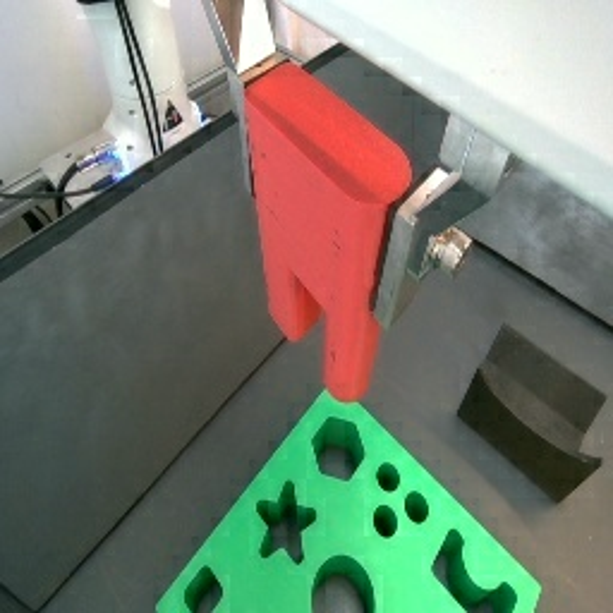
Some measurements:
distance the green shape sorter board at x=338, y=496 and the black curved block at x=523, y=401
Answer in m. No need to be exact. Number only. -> 0.26
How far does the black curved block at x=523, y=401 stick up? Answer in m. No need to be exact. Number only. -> 0.06
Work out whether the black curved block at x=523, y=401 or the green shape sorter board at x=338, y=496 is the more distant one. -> black curved block
